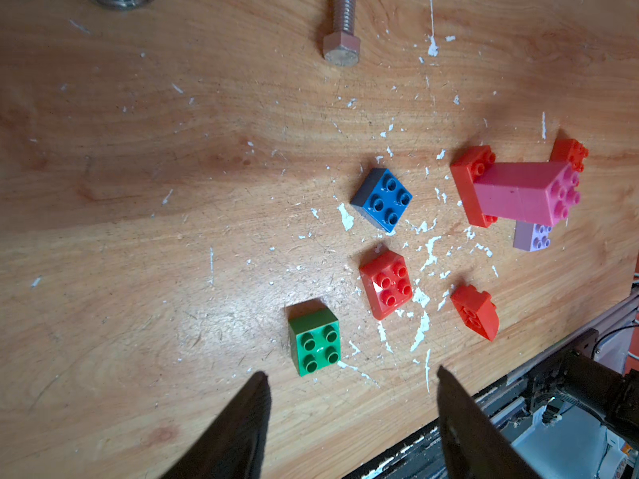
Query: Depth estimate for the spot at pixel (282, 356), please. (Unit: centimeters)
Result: 20.2
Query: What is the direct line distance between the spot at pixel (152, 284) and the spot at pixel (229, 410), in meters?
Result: 0.108
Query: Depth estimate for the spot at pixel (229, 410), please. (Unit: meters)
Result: 0.079
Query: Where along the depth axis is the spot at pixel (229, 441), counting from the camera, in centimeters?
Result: 7.1
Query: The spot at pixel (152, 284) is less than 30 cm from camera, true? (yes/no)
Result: yes
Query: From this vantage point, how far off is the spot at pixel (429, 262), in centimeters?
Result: 24.0
